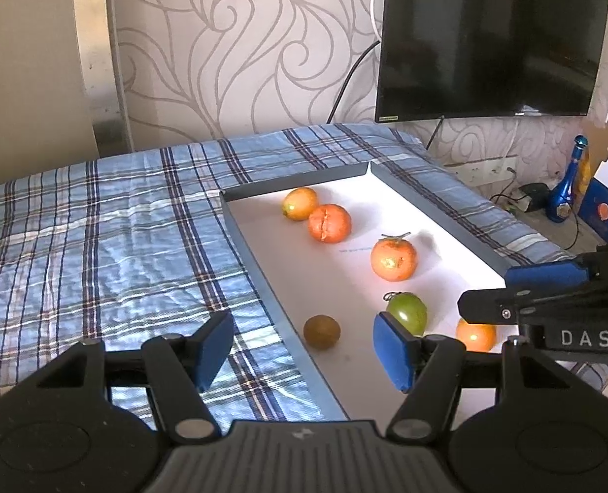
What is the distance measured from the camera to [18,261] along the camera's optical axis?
12.24 inches

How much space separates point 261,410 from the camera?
20.8 centimetres

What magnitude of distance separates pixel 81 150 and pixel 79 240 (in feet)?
0.814

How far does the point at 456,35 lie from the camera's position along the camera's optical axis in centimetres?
60.4

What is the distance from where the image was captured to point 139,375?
8.4 cm

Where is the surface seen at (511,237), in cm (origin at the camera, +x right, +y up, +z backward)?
(22.6, 0.8, -35.6)

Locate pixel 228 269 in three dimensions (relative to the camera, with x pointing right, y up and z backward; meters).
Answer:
(-0.066, -0.020, -0.317)

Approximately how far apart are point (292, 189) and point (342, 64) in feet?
1.332

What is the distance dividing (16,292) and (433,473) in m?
0.377

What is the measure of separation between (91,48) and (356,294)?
1.613 ft

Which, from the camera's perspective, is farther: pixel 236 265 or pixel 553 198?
pixel 553 198

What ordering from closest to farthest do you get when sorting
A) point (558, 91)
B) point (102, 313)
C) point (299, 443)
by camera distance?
point (299, 443)
point (102, 313)
point (558, 91)

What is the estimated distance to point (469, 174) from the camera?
3.171 ft

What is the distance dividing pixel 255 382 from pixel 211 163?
0.328 metres

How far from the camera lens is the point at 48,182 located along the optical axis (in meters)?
0.395

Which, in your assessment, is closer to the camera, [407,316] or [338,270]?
[407,316]

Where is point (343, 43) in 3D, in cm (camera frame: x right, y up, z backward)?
(7.5, 38.5, -62.0)

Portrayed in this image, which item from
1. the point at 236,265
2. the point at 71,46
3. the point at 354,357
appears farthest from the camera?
the point at 71,46

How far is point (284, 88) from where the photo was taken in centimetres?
63.6

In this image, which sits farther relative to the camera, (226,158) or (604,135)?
(604,135)

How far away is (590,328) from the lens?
3.89 inches

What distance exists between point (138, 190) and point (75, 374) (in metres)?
0.391

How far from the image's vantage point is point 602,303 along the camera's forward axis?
10.0 cm
